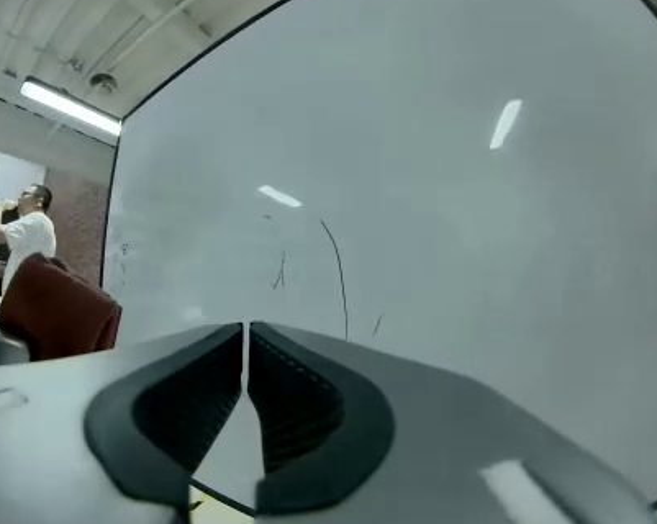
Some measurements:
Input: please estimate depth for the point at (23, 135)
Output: Around 97.0 cm
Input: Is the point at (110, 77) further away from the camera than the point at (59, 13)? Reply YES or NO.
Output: YES
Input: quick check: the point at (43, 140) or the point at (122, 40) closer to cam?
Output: The point at (122, 40)
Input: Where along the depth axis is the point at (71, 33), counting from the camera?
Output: Around 60.4 cm
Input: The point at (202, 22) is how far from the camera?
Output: Around 99.4 cm
